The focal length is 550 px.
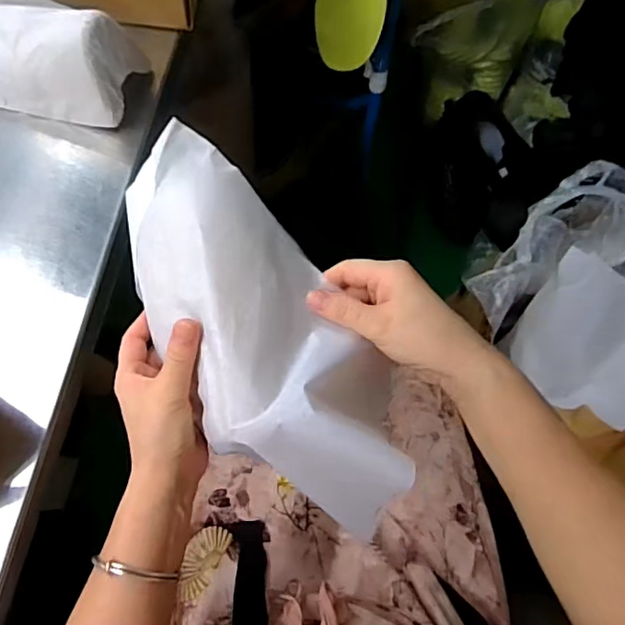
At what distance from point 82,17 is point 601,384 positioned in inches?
33.10

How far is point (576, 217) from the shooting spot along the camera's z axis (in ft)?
2.893

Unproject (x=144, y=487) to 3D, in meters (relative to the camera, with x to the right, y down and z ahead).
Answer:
(-0.115, 0.120, 0.363)

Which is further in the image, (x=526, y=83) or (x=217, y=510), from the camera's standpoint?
(x=526, y=83)

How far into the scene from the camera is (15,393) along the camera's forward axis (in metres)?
0.455

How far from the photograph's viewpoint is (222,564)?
0.551 metres

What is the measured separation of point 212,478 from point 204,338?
0.302 meters

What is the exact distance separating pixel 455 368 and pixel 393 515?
307 millimetres

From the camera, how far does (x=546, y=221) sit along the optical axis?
86.2 cm

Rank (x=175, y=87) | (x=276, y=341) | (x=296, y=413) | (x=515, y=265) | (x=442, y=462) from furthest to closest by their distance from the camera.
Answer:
1. (x=515, y=265)
2. (x=175, y=87)
3. (x=442, y=462)
4. (x=276, y=341)
5. (x=296, y=413)

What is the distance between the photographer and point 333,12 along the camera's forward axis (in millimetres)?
844

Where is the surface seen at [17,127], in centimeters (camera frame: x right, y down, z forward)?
(-28.7, -17.9, 52.1)

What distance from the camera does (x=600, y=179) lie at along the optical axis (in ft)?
2.967

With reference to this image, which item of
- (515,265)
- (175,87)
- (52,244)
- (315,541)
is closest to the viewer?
(52,244)

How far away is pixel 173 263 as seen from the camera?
1.227 ft

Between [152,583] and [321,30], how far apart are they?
2.580ft

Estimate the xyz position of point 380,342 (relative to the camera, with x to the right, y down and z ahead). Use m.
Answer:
(0.045, 0.021, 0.382)

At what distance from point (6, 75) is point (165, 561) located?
44.6 centimetres

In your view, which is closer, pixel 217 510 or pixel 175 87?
pixel 217 510

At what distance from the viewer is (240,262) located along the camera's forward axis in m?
0.373

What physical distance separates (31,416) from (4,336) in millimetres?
78

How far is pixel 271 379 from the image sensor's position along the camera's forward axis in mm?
362
